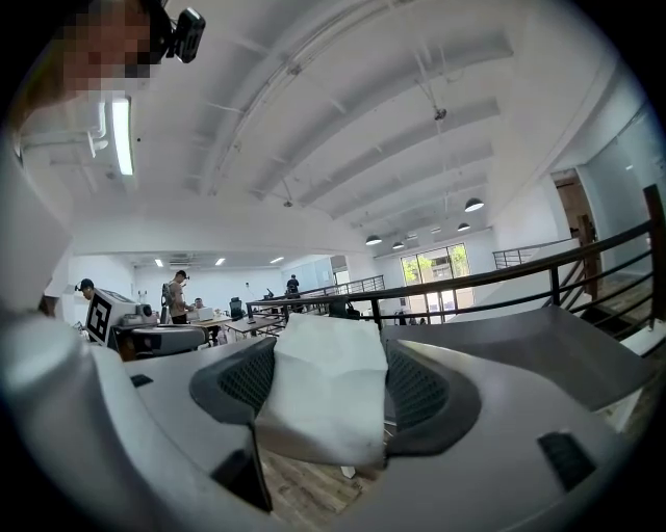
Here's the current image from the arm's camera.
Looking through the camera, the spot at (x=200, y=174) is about 88.2 in away.
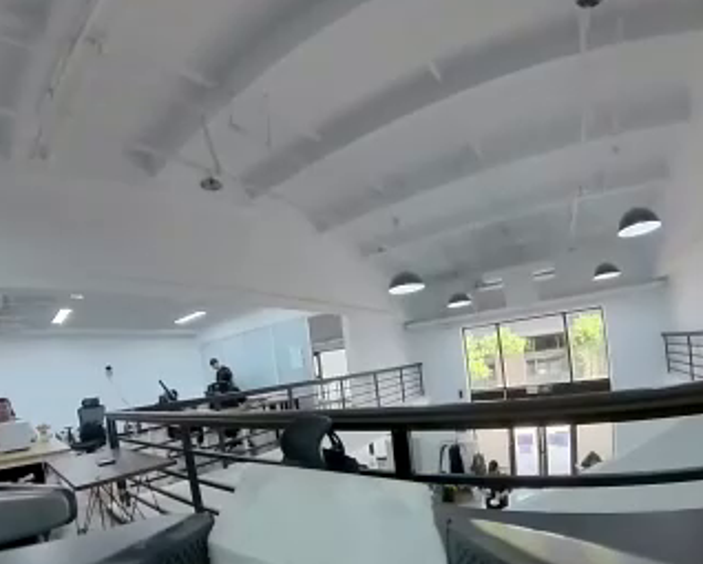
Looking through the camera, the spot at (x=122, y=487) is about 90.8 in away.
